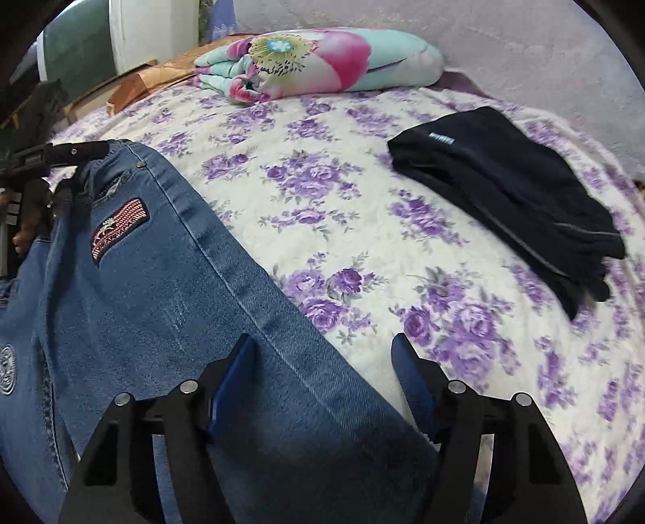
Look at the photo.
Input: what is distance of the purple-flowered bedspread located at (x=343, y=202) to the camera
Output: 7.0 in
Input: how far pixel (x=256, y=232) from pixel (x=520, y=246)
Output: 8.0 in
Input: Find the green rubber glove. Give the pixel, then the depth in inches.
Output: green rubber glove not visible
